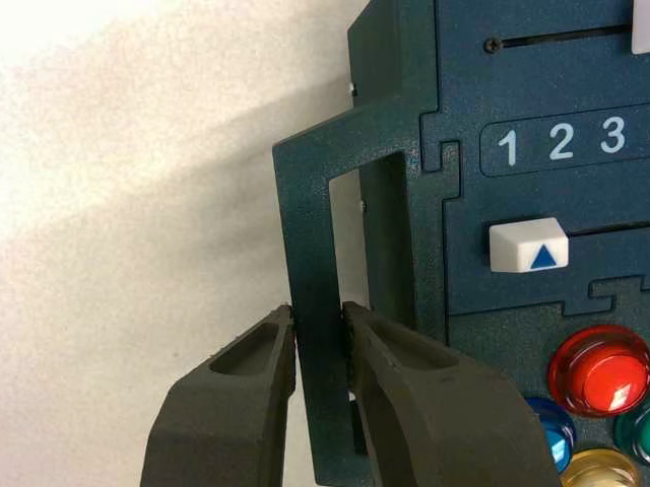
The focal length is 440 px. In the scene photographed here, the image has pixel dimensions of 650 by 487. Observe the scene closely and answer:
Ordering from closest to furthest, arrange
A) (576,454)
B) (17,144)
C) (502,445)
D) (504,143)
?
(502,445)
(504,143)
(576,454)
(17,144)

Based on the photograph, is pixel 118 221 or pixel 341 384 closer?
pixel 341 384

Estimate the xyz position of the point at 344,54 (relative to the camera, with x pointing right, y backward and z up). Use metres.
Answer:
(0.009, -0.200, 0.086)

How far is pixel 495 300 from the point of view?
0.466 ft

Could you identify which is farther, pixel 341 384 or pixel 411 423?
pixel 341 384

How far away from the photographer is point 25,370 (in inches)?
8.69

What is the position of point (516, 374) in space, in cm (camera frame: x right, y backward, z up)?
(6.3, -15.1, -4.4)

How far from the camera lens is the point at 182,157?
0.203m

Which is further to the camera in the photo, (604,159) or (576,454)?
(576,454)

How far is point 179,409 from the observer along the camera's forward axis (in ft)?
0.242

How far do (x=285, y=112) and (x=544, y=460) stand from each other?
0.559 feet

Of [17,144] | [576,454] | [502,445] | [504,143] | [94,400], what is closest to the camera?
[502,445]

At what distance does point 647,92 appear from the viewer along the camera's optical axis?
0.427ft

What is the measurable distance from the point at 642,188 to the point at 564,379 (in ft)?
0.210

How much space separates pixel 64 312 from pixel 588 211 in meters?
0.231

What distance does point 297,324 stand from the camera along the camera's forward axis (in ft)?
0.443

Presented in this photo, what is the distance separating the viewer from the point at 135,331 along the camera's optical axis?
8.73 inches

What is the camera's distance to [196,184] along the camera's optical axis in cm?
20.7

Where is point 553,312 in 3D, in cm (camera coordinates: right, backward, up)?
(7.2, -14.6, -2.2)

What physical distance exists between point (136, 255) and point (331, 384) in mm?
125

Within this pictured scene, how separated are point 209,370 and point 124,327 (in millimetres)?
154

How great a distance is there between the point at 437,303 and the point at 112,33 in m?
0.176

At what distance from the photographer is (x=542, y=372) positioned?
0.498 ft
